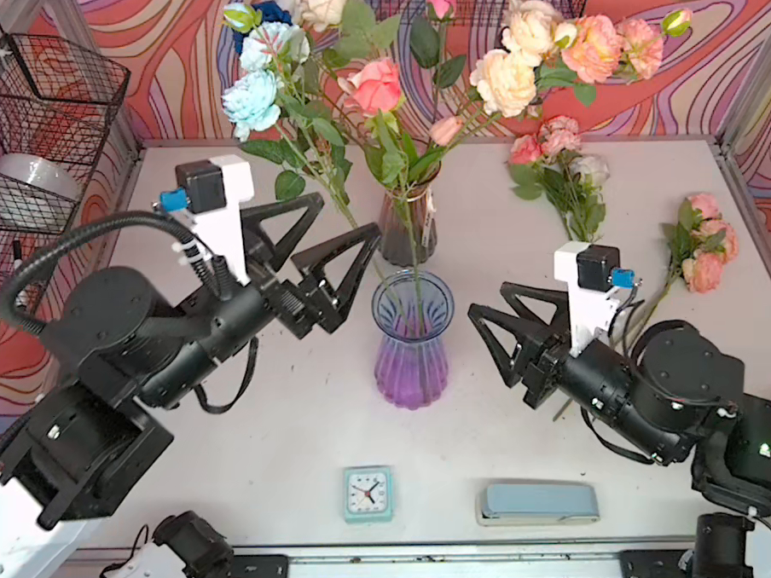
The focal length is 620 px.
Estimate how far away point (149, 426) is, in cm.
42.5
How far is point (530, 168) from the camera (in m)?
1.185
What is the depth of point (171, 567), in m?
0.620
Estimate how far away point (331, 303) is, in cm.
46.7
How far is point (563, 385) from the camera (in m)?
0.547
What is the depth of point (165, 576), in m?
0.608
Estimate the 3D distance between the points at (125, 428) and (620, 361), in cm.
39.0
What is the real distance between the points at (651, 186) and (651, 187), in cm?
0.4
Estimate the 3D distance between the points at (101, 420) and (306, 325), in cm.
15.1
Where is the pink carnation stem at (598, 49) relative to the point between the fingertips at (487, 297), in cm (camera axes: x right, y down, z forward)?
13.8, -26.6, 9.2
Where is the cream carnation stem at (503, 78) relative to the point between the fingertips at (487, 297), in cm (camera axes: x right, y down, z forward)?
3.2, -23.5, 10.2
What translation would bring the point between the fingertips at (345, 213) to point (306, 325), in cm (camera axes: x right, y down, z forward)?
-2.5, 8.4, -5.5
